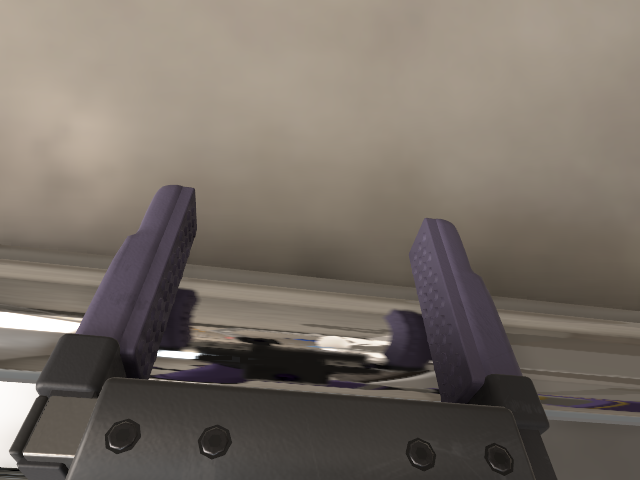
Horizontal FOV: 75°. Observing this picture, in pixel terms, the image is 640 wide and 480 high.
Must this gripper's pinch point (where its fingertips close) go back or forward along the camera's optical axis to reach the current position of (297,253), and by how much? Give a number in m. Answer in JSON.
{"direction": "forward", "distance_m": 0.097}

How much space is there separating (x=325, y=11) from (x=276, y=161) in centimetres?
8.9

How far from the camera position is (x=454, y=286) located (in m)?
0.11

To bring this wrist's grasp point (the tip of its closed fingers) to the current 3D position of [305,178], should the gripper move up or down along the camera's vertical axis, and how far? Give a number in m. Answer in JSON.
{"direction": "up", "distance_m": 0.028}

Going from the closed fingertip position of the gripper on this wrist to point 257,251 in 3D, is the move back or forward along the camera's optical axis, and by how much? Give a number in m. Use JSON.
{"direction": "forward", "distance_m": 0.095}

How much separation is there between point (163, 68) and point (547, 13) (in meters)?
0.23

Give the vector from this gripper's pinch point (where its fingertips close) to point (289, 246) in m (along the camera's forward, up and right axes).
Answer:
(0.097, -0.009, -0.013)

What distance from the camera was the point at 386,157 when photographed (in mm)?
235

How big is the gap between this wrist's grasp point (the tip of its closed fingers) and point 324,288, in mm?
51

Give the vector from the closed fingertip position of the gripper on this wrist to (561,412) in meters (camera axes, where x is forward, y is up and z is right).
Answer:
(0.003, -0.061, 0.081)

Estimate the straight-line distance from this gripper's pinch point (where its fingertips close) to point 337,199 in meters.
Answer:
0.10

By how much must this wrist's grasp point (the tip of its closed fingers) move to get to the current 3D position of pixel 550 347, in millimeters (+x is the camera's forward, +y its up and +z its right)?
(0, -39, 76)

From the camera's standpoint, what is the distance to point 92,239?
8.46 inches

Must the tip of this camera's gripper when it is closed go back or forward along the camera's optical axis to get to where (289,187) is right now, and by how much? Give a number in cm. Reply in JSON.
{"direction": "forward", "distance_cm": 9.8}

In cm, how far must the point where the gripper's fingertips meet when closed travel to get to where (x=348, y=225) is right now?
10.3

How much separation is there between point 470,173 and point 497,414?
19.1 cm

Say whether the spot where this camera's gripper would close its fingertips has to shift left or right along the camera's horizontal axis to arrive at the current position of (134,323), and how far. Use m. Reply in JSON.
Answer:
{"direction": "left", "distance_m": 0.035}

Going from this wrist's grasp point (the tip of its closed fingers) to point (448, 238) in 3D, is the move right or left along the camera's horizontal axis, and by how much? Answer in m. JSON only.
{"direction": "right", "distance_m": 0.041}

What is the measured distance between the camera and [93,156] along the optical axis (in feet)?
0.71

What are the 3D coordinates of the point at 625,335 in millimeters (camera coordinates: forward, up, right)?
(139, -32, 102)
